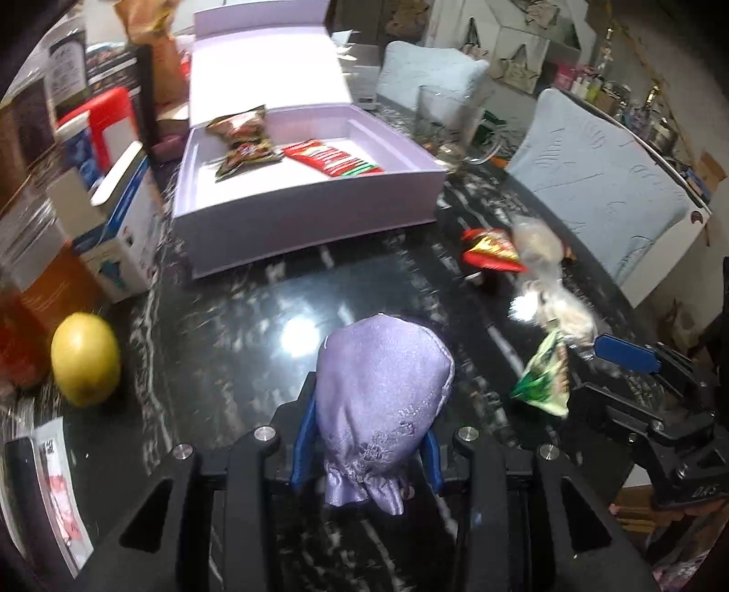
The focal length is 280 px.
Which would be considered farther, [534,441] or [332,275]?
[332,275]

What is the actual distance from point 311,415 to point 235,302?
12.0cm

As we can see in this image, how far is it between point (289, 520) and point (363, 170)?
0.316 metres

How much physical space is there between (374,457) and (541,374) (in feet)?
0.432

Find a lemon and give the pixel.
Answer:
(84,358)

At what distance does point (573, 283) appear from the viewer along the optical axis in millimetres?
242

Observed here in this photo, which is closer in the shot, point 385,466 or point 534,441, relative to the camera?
point 385,466

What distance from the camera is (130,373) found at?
13.5 centimetres

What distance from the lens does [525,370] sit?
0.165m

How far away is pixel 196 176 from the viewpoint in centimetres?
24.7

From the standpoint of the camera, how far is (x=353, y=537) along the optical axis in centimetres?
10.7

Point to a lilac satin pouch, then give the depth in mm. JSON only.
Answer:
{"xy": [381, 401], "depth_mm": 83}

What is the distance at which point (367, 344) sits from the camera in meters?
0.094

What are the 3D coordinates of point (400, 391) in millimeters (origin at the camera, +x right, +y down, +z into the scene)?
(12, 26, 84)

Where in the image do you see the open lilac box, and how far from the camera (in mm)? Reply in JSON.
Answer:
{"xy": [292, 191], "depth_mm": 172}

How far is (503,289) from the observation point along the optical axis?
219 millimetres

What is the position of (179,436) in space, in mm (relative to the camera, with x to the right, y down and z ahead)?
(-104, 73, 122)

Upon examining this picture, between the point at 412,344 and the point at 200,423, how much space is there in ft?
0.416

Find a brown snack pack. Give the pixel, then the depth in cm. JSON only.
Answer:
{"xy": [244, 136], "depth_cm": 25.5}

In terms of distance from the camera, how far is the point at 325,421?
0.291 ft

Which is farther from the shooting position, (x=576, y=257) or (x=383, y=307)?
(x=576, y=257)
